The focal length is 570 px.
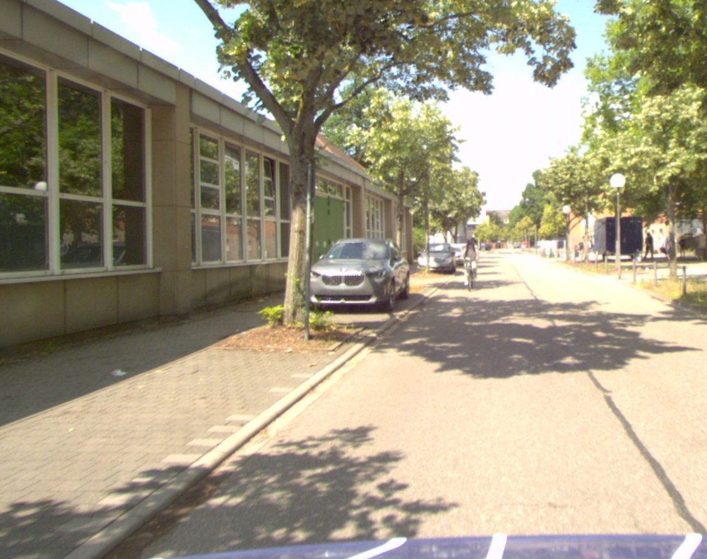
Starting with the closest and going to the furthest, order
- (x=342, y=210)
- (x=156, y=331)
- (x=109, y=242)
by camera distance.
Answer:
(x=109, y=242), (x=156, y=331), (x=342, y=210)

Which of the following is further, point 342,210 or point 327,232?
point 342,210

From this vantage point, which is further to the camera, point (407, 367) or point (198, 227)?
point (198, 227)

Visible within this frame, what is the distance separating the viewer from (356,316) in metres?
13.3

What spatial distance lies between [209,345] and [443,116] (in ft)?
34.0

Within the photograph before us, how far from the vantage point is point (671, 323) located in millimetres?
10546

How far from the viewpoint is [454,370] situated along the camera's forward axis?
760cm

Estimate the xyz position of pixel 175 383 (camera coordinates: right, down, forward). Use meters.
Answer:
(-1.94, 1.21, 7.63)

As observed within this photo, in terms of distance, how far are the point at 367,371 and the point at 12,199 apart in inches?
212

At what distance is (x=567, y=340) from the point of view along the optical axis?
9.19 m

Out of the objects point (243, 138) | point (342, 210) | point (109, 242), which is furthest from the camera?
point (342, 210)

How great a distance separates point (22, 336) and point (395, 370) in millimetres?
5076

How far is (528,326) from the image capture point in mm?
10939

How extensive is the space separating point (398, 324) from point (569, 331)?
354 centimetres

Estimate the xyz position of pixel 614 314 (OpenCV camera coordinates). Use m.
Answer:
(5.95, 0.83, 12.08)

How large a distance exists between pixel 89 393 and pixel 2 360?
227 centimetres

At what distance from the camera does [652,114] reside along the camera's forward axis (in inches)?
578

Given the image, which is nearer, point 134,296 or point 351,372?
point 351,372

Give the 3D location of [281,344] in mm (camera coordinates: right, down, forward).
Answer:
(-916, 953, 9217)

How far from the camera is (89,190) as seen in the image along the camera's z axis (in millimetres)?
12652

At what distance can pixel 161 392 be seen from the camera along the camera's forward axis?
23.7ft

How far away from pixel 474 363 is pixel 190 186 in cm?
811

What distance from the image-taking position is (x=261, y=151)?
17.0 metres
